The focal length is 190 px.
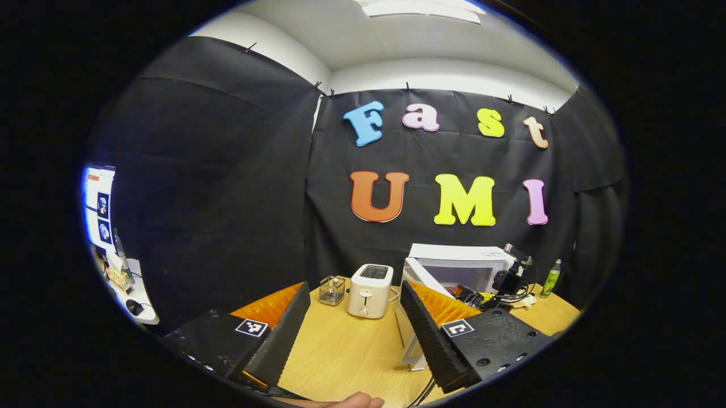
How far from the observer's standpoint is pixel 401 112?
92.8 centimetres

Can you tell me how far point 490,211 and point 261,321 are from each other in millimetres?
1003

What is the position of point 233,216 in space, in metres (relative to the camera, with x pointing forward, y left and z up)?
(0.633, 0.539, -0.048)

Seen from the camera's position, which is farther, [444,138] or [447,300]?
[444,138]

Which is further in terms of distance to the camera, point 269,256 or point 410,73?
point 410,73

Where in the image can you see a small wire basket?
(331, 290)

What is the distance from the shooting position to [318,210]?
0.97 m

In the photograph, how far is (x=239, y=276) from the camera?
0.63m

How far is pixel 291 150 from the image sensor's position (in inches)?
34.28

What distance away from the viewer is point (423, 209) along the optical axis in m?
0.86

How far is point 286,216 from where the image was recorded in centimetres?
86.2

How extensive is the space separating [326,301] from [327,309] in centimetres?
3.4

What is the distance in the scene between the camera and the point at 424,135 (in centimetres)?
88.5

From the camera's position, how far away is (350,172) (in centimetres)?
96.7

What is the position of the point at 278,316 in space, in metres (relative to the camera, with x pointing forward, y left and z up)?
(0.082, 0.049, -0.075)

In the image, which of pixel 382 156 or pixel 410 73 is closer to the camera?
pixel 382 156

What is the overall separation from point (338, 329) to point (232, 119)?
0.98 metres

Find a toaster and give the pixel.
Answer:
(370, 290)

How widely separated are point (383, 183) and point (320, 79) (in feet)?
5.24
